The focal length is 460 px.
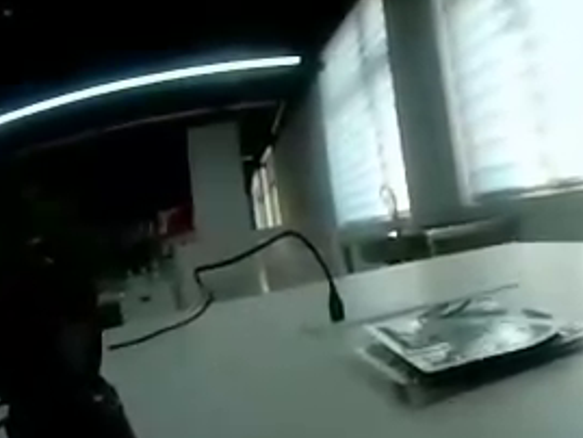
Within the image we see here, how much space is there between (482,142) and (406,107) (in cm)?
70.3

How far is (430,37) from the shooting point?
2316mm

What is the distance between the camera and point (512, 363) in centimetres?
30.3

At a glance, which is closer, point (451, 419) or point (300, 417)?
point (451, 419)

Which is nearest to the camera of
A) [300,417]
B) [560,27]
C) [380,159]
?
[300,417]

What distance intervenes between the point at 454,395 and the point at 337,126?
359.1 cm

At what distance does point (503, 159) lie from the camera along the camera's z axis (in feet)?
6.156

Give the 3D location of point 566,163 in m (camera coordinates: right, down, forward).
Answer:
(1.016, -0.252, 1.514)

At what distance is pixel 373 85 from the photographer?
3043 mm

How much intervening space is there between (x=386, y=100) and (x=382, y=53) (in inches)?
13.39

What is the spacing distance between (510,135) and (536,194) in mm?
304

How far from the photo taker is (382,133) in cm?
298.0

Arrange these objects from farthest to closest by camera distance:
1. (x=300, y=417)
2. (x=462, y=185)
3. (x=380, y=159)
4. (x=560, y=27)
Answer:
(x=380, y=159)
(x=462, y=185)
(x=560, y=27)
(x=300, y=417)

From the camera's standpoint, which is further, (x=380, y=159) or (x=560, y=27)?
(x=380, y=159)

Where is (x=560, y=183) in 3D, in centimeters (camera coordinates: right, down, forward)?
(101.7, -17.5, 155.7)

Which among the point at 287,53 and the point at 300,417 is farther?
the point at 287,53

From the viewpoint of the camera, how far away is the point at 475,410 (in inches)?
9.51

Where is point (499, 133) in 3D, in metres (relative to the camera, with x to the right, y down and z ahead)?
(0.896, -0.414, 1.886)

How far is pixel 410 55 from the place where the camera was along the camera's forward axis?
8.314 ft

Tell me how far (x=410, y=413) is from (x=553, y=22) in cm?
176.9

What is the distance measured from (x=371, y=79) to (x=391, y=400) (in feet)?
9.907

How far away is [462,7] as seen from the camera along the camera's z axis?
2042mm

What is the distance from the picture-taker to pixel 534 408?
0.710ft
